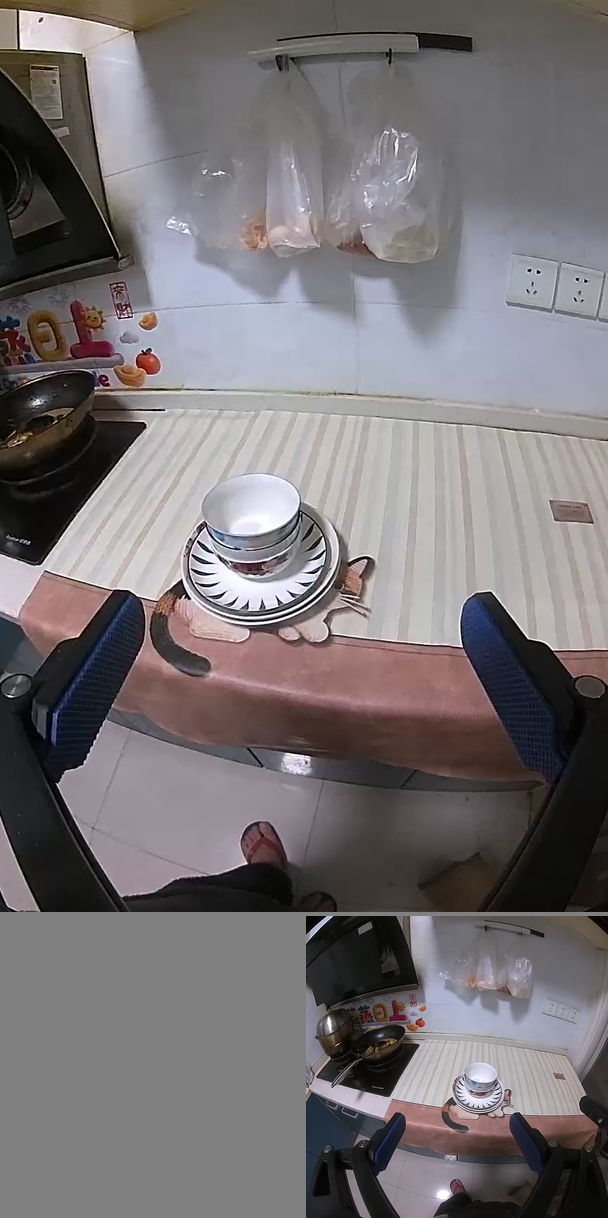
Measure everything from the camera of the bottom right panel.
- distance between the black hob located at (367, 1073) and the sandal located at (455, 1185): 100.7 cm.
- viewer distance to the spot at pixel (362, 1017): 82.5 cm.
- the black hob located at (367, 1073) observed depth: 65.3 cm.
- camera range to the sandal located at (455, 1185): 82.2 cm.
- viewer distance to the spot at pixel (532, 996): 61.7 cm.
- the spot at pixel (438, 1169) behind the spot at pixel (417, 1123) (depth): 47.7 cm.
- the spot at pixel (565, 1139) distance from viewpoint: 40.9 cm.
- the spot at pixel (521, 1127) distance from lens: 9.0 cm.
